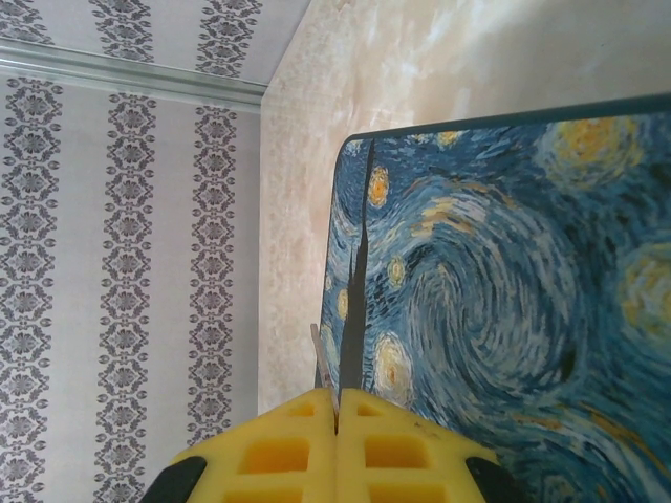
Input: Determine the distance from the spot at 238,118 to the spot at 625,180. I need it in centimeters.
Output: 74.9
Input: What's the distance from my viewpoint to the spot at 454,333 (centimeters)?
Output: 9.8
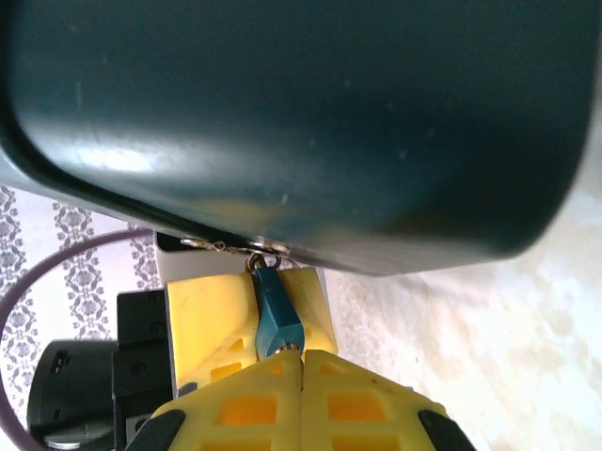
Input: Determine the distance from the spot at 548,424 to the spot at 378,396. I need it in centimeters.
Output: 11.8
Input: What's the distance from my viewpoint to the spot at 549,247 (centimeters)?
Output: 12.7
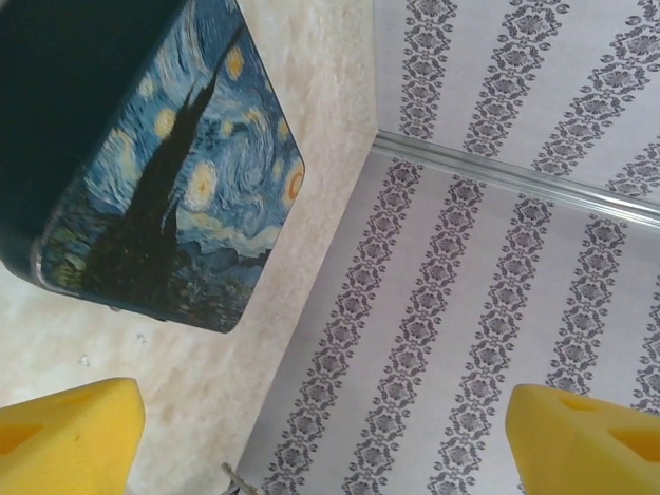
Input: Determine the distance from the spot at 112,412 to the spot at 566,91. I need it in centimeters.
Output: 72.3
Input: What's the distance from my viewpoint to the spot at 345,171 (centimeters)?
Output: 71.1
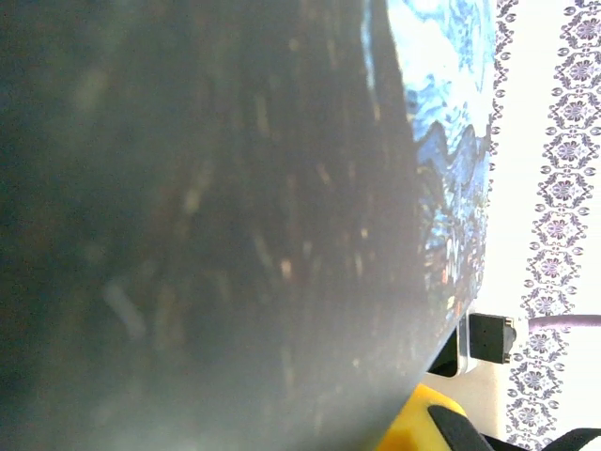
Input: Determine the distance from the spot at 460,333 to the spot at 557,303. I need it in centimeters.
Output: 49.0
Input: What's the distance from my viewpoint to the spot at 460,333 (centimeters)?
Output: 19.0
